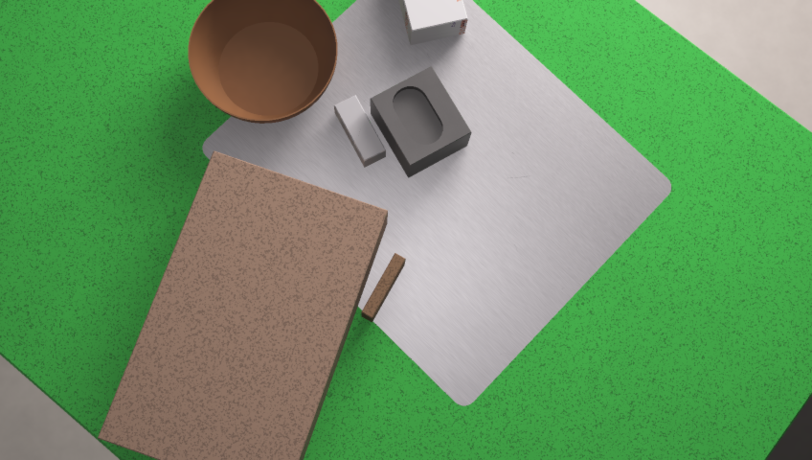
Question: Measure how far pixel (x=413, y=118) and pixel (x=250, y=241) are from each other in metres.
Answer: 0.170

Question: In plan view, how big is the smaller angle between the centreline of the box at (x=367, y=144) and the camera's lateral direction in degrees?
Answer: 62

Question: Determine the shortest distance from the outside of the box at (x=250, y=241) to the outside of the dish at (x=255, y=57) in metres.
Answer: 0.034

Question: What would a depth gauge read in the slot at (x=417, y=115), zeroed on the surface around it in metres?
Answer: 0.006

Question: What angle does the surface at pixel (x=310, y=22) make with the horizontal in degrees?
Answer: 61

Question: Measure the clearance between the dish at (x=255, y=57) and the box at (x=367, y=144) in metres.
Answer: 0.014

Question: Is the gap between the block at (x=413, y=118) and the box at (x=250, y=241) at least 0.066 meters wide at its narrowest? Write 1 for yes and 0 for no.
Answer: 0

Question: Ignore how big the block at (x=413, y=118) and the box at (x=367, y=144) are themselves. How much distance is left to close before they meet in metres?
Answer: 0.007

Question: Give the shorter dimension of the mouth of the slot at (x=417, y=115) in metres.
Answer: 0.029

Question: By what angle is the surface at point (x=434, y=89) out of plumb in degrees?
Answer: 90

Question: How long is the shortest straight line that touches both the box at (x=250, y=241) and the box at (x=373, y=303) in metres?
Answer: 0.006

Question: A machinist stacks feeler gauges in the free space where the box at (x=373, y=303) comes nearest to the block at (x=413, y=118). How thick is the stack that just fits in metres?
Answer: 0.072

